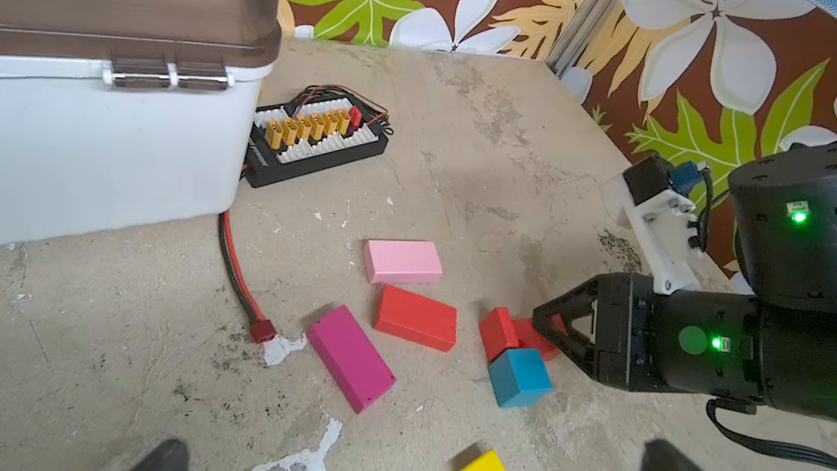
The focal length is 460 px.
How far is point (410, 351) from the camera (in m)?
0.335
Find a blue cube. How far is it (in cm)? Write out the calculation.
Position in the image: (521, 382)
Edge pixels: (493, 385), (546, 369)
Apparent size = sqrt((546 - 493)**2 + (385 - 369)**2) = 55 px
Actual size ~ 4.0 cm
Distance from the camera = focal length * actual size / apparent size = 460 * 4.0 / 55 = 33.5 cm
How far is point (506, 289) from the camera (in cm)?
41.0
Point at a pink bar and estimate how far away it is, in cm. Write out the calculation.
Position in the image: (352, 359)
Edge pixels: (322, 318), (378, 398)
Apparent size = sqrt((378 - 322)**2 + (398 - 318)**2) = 98 px
Actual size ~ 6.0 cm
Distance from the camera = focal length * actual size / apparent size = 460 * 6.0 / 98 = 28.2 cm
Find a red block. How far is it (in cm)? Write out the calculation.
Position in the image: (415, 319)
Edge pixels: (379, 306), (456, 331)
Apparent size = sqrt((456 - 379)**2 + (331 - 306)**2) = 81 px
Actual size ~ 6.1 cm
Distance from the camera = focal length * actual size / apparent size = 460 * 6.1 / 81 = 34.6 cm
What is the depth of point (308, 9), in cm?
54.2
